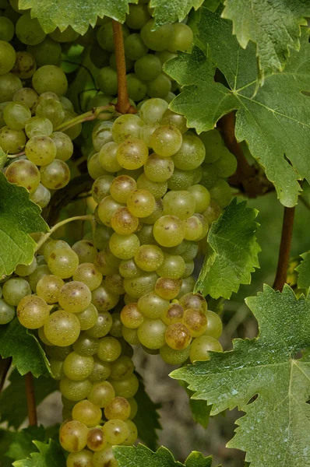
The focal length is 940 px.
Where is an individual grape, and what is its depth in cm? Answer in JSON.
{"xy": [189, 152], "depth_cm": 39.3}
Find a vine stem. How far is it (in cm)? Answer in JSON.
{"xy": [121, 71], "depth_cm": 40.6}
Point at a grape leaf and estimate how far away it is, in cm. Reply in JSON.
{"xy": [230, 252], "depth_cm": 41.2}
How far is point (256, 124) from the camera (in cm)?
39.7
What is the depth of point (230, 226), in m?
0.413
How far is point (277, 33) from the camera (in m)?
0.364
